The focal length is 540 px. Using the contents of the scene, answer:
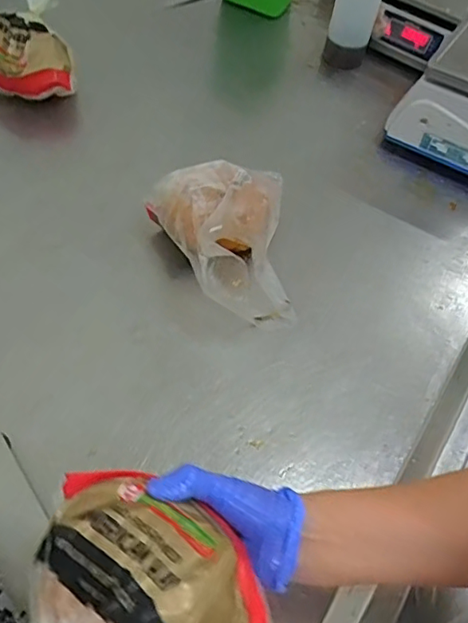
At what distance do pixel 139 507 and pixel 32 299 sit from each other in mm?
406

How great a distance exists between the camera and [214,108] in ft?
3.921

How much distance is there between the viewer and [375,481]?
577mm

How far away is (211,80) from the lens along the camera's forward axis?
119.0 centimetres

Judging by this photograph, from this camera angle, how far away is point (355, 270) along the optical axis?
2.476 ft

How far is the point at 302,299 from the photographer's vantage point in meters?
0.700

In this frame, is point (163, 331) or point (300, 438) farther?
point (163, 331)

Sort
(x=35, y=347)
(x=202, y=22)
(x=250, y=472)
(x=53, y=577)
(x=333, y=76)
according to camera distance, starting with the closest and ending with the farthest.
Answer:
(x=53, y=577)
(x=250, y=472)
(x=35, y=347)
(x=333, y=76)
(x=202, y=22)

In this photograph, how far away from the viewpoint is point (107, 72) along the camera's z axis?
4.165ft

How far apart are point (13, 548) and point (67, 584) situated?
0.649 feet

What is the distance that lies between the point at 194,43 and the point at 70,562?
117.0 centimetres

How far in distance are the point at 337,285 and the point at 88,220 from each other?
14.51 inches

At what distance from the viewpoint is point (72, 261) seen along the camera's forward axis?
2.367ft

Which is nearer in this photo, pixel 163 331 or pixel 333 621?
pixel 333 621

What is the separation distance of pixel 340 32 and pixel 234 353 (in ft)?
2.618

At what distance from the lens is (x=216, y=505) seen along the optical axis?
0.389m

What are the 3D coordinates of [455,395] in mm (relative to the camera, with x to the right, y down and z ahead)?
(261, 99, 643)

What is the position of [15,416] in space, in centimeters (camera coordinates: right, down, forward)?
(-23.9, 11.5, 59.4)

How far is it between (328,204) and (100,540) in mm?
604

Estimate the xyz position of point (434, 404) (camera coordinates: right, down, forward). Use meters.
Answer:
(0.234, 0.108, 0.637)

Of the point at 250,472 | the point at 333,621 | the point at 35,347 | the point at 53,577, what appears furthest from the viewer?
the point at 35,347

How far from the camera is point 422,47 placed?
3.381 feet

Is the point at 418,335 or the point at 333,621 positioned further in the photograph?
the point at 418,335
